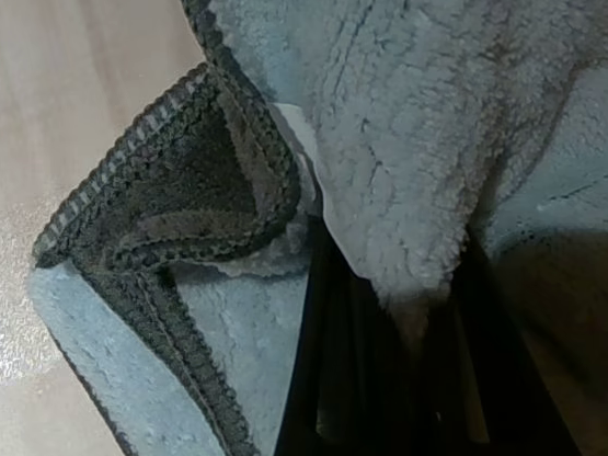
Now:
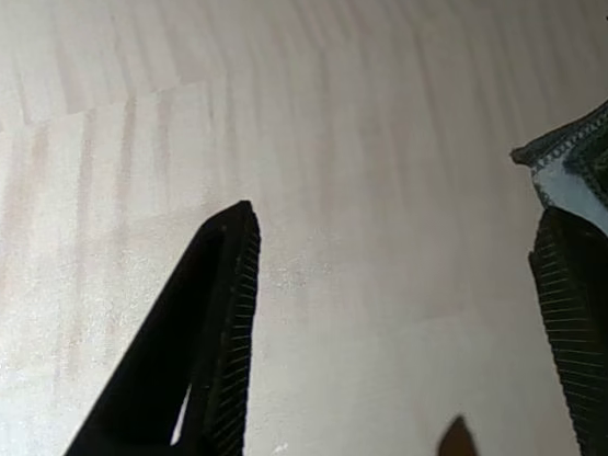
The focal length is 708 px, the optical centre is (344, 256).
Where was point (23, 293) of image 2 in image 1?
out of view
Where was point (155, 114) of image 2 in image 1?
out of view
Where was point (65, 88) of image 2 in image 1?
out of view
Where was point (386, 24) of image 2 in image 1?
out of view
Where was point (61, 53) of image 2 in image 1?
out of view
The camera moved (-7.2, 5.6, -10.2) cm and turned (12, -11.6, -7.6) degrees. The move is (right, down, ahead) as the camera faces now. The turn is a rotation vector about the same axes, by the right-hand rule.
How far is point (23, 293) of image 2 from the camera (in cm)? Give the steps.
In image 1: out of view, so can't triangulate
Estimated depth: about 28.9 cm
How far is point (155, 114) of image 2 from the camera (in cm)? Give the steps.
In image 1: out of view, so can't triangulate
Estimated depth: about 31.7 cm
